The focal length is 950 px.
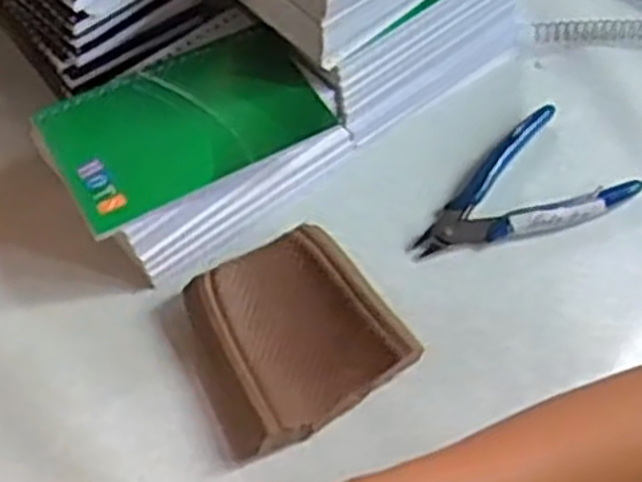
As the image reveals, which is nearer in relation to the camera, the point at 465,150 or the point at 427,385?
the point at 427,385

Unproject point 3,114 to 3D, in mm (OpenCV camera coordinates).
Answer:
(-173, -69, 519)

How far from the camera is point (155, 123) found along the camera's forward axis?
1.544ft

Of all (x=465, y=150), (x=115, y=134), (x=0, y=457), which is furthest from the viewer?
(x=465, y=150)

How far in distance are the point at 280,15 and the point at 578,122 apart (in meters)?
0.185

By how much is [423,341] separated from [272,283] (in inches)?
3.13

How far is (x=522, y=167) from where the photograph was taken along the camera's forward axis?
1.694 feet

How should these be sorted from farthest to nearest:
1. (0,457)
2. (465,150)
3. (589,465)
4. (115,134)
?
(465,150) > (115,134) > (0,457) > (589,465)

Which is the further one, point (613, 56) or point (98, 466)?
point (613, 56)

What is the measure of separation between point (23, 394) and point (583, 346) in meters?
0.266

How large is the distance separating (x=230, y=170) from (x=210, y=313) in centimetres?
6.8

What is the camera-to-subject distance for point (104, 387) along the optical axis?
0.441 metres

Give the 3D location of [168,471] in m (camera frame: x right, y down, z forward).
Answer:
(-0.068, 0.103, 0.424)

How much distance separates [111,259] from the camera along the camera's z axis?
475 mm

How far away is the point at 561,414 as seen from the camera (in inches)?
13.69

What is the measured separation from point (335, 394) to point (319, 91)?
0.158 meters

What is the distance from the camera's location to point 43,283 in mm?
468

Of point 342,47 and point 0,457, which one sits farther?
point 342,47

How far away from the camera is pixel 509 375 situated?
456mm

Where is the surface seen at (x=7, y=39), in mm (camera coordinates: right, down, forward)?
(-178, -115, 541)

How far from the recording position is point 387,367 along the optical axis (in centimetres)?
43.2

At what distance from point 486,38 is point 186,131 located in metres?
0.193

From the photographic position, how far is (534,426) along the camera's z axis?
34.4 cm
